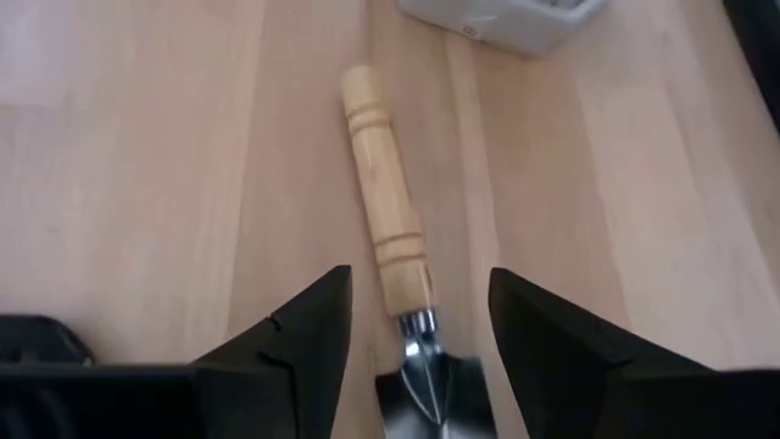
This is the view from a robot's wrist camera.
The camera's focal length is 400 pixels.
Shift the hand to face the wooden handle: how much over and up or down? Report lengths in centimetres. Format: JSON Positive means right and up.
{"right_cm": -0.8, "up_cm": 0.7}
Give the depth of the wooden handle relative to the camera. Report lengths in centimetres. Format: JSON
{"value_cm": 13.5}
